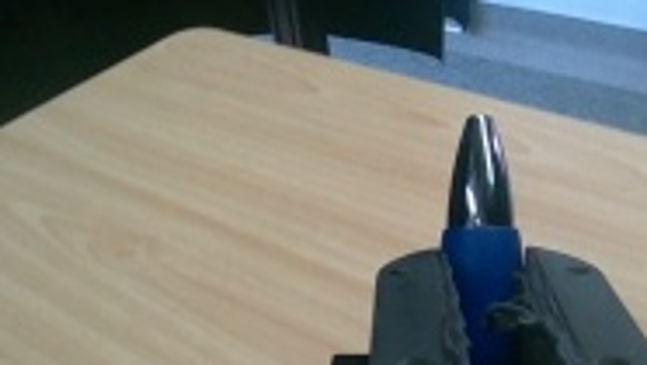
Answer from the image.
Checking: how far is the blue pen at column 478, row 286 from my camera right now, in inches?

4.1

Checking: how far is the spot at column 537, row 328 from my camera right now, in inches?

3.4

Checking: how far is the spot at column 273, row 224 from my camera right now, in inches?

14.6

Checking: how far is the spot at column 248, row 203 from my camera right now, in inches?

15.3

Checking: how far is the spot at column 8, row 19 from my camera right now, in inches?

47.7

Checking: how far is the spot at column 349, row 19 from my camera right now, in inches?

60.3

